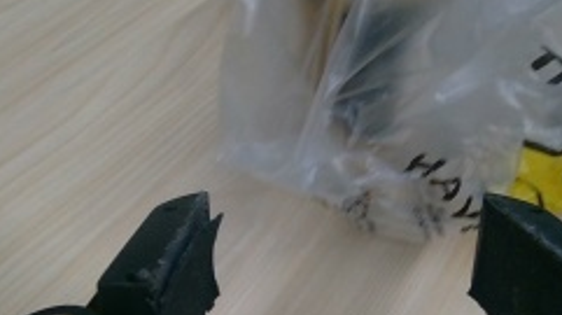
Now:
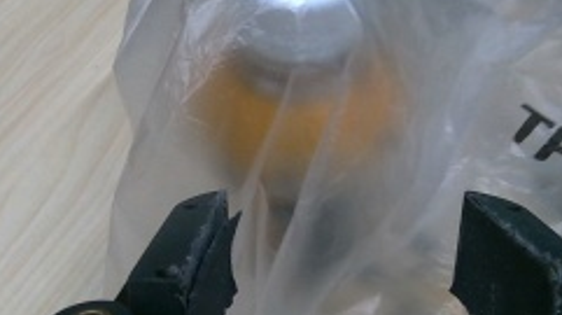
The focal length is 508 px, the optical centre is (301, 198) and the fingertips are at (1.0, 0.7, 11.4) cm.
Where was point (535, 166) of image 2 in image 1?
[547, 89]
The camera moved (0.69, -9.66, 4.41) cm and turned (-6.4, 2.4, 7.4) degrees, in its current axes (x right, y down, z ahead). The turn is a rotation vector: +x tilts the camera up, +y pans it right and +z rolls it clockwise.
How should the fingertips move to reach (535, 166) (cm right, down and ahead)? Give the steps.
Match in image 1: (547, 89)
Lens distortion: small
Without the rotation = (547, 89) rotated by (6.4, -2.4, -7.4) degrees = (509, 0)
Shift in y = 0 - 166 = -166 px
Pixels from centre = 0 - 198 = -198 px
Depth = (focal length * move down - pixels from centre * move ahead) / shift = (508 * (-9.66) - (-198) * 4.41) / (-166) = (-4907.28 - (-873.18)) / (-166) = -4034.1 / (-166) = 24.3 cm
Right of the camera = (x - centre x) * depth / focal length = (535 - 301) * 24.3 / 508 = 11.2 cm
Down from the camera = (y - centre y) * depth / focal length = (166 - 198) * 24.3 / 508 = -1.5 cm
From the fingertips = (right, down, depth) - fingertips = (11.2, -1.5, 24.3) - (1.0, 0.7, 11.4) = (10.2, -2.2, 12.9) cm
Would closing now pinch that exact spot? no
